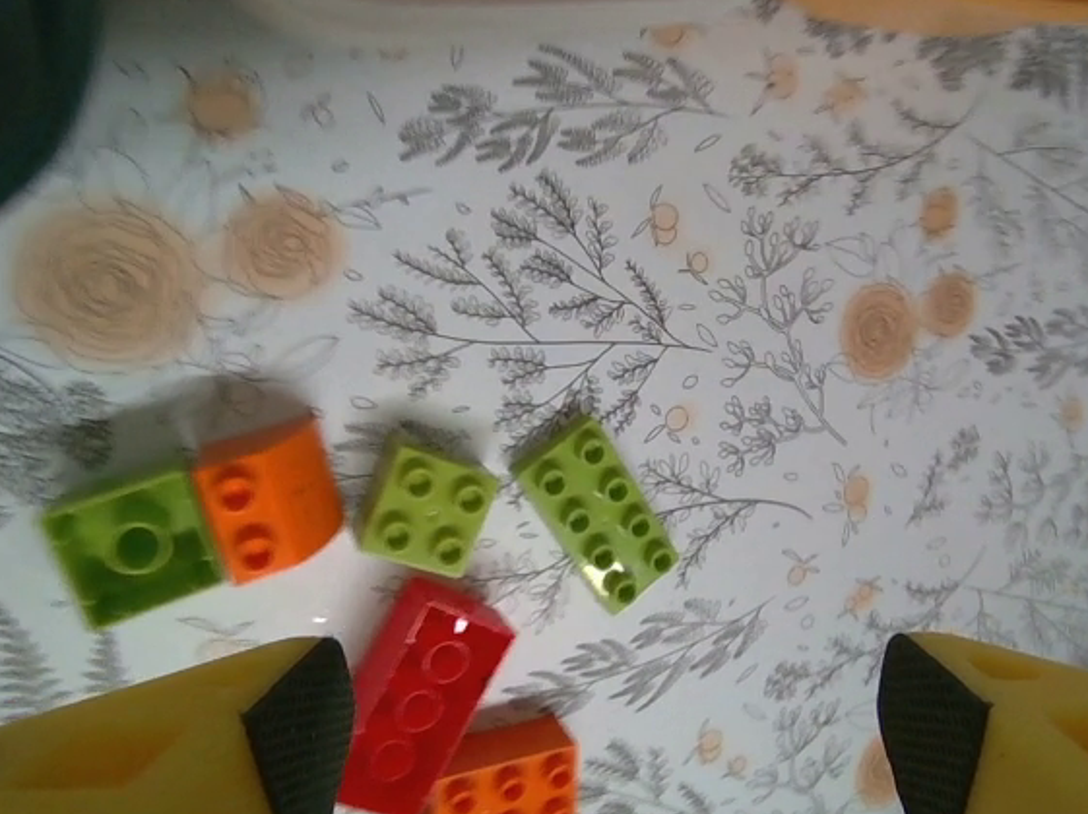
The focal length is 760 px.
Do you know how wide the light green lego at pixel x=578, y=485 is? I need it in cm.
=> That'd be about 3.1 cm.
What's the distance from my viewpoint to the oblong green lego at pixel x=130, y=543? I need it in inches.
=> That's 7.2 in.
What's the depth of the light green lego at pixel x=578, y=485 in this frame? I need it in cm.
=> 24.3 cm or so.
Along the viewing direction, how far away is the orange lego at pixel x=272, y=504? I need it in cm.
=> 18.6 cm, roughly.
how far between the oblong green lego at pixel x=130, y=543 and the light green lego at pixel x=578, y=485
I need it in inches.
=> ~4.9 in
